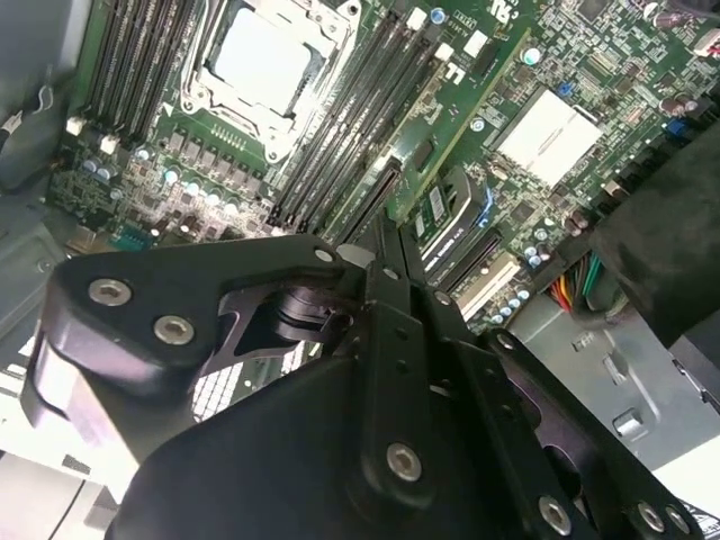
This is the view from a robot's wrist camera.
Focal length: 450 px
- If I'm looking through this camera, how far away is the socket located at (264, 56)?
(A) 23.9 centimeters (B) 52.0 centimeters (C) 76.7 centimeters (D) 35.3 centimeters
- A
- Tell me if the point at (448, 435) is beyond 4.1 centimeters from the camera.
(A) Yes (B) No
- A
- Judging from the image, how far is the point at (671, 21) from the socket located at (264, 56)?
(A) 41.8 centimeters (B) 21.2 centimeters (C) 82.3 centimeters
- B
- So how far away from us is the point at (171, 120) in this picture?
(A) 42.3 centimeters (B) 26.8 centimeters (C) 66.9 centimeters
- B
